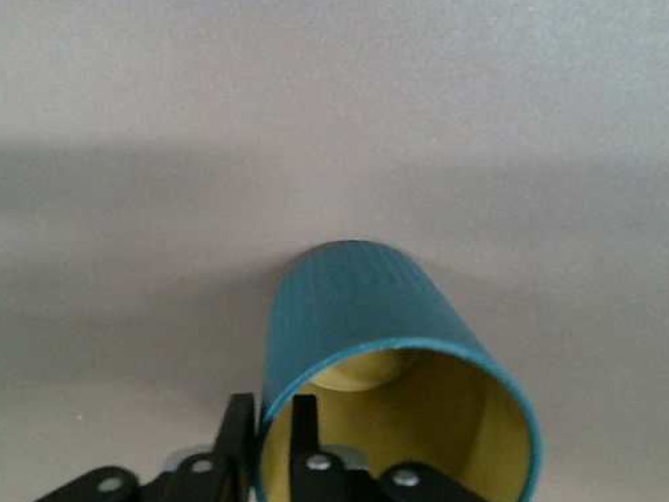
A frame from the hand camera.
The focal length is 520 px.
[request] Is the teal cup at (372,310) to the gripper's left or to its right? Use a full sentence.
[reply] The lateral correction needed for the teal cup at (372,310) is to the right.
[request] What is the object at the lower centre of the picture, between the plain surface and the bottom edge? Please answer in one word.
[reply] Cup
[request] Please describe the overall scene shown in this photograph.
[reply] A cup with a blue-green exterior and a yellow interior lies on its side on a plain, greyish surface, with its opening facing the camera. Two black gripper fingers with metal screws reach in from the bottom edge, one on either side of the cup's wall. Soft shadows fall across the otherwise empty surface.
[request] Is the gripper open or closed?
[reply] The gripper is partly open, with a gap between its two fingers.
